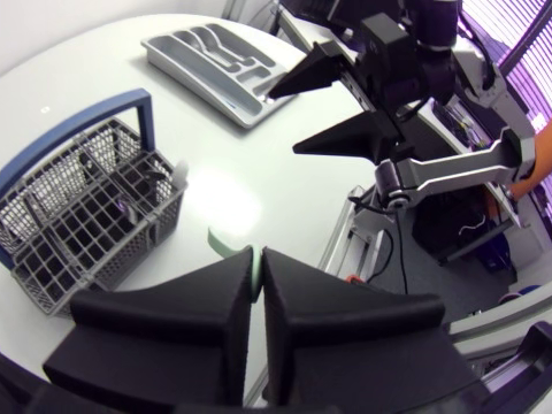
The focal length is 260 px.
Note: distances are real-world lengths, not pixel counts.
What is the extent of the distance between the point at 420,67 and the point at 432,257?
1908mm

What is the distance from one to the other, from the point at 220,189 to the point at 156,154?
164 millimetres

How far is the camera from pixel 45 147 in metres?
0.134

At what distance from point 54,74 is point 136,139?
43.1 cm

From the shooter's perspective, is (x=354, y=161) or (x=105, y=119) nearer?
(x=105, y=119)

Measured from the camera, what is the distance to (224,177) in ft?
1.482

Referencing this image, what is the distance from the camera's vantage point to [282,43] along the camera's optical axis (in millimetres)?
845

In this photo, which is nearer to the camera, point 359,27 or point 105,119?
point 105,119

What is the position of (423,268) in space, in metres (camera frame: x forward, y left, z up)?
(1.600, -1.046, -0.448)

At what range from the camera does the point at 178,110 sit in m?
0.484

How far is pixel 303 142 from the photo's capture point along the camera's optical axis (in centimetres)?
22.9

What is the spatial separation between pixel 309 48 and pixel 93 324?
1.164 m

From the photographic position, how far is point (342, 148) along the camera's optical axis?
23.4 centimetres

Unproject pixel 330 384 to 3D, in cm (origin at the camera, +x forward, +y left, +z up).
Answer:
(3.2, -0.9, -2.7)

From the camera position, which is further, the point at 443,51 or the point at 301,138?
the point at 301,138

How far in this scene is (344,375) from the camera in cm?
3.4

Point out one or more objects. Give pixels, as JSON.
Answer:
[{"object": "green utensil", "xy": [215, 240]}]

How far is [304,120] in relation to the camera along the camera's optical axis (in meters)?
0.628
